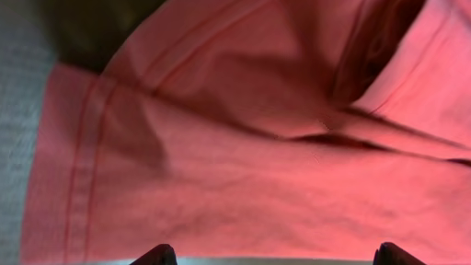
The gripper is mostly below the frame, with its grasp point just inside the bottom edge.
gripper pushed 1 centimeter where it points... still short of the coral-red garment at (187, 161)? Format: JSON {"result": true}
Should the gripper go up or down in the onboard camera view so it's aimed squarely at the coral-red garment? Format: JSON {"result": "up"}
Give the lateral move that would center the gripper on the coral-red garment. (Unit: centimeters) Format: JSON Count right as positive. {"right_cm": -3.4}
